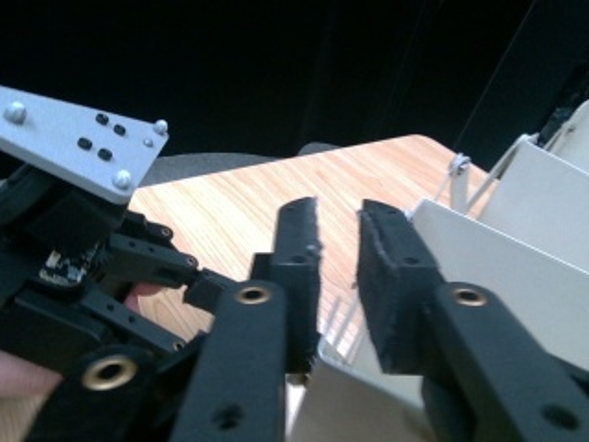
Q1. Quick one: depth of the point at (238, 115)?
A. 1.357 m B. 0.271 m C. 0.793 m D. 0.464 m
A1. A. 1.357 m

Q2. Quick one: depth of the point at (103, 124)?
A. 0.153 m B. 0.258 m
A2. A. 0.153 m

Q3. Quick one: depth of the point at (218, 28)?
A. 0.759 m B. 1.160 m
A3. B. 1.160 m

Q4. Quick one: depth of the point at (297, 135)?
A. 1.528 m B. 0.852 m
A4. A. 1.528 m

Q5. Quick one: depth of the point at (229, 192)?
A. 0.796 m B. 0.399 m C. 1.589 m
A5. B. 0.399 m

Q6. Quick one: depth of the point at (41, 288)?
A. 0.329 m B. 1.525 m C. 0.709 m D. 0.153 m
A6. D. 0.153 m

